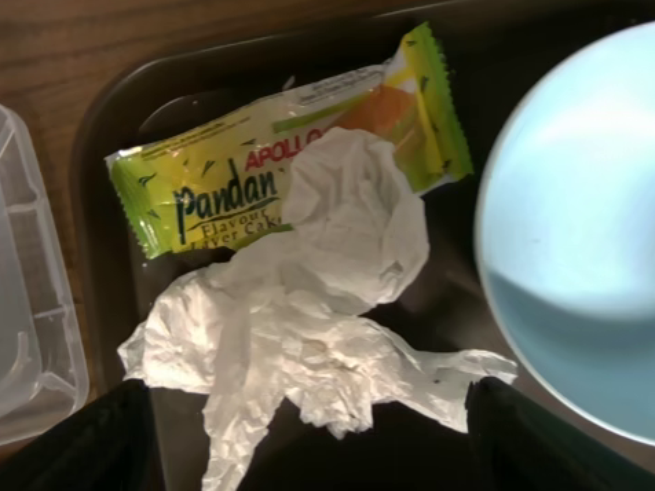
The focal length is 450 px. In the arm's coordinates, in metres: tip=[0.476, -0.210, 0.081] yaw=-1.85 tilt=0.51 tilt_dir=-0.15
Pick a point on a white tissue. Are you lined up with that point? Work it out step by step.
White tissue: pixel (253, 337)
Where the gripper would land: (315, 356)
Offset right in the image ≈ -0.020 m
Offset up in the image ≈ 0.006 m
Image right, in the arm's axes = (cos(yaw), sin(yaw)) = (cos(-1.85), sin(-1.85)) = (-0.276, -0.961)
Image up, in the arm's axes = (-sin(yaw), cos(yaw)) = (0.961, -0.276)
Move = offset right * image right + offset up * image up = -0.020 * (-0.276, -0.961) + 0.006 * (0.961, -0.276) = (0.011, 0.018) m
New position = tip + move = (0.476, -0.210) + (0.011, 0.018) = (0.487, -0.192) m
Length of the move = sqrt(0.011^2 + 0.018^2) = 0.021 m
Lined up (within 0.02 m)? 0.021 >= 0.02, so no
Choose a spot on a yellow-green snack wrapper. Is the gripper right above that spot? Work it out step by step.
Yellow-green snack wrapper: pixel (201, 182)
Where the gripper would land: (315, 356)
Offset right in the image ≈ -0.045 m
Offset up in the image ≈ 0.060 m
Image right, in the arm's axes = (cos(yaw), sin(yaw)) = (cos(-1.85), sin(-1.85)) = (-0.276, -0.961)
Image up, in the arm's axes = (-sin(yaw), cos(yaw)) = (0.961, -0.276)
Move = offset right * image right + offset up * image up = -0.045 * (-0.276, -0.961) + 0.060 * (0.961, -0.276) = (0.070, 0.027) m
New position = tip + move = (0.476, -0.210) + (0.070, 0.027) = (0.546, -0.183) m
Length of the move = sqrt(0.070^2 + 0.027^2) = 0.075 m
Lined up (within 0.02 m)? 0.075 >= 0.02, so no
